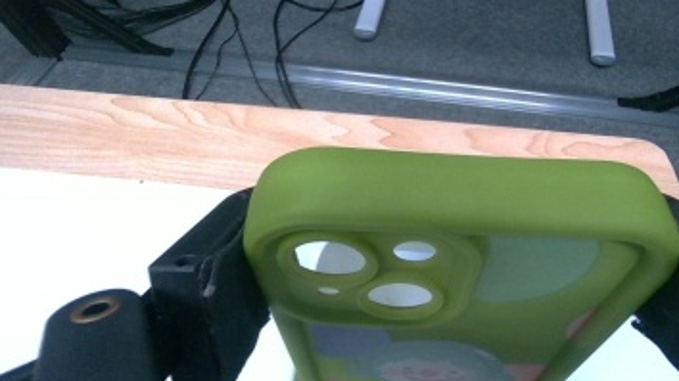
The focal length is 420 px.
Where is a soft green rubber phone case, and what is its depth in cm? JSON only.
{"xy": [455, 268], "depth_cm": 7.4}
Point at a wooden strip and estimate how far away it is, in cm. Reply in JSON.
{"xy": [198, 142], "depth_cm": 34.5}
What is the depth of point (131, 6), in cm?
139.7
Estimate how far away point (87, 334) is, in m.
0.056
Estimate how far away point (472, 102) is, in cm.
120.6
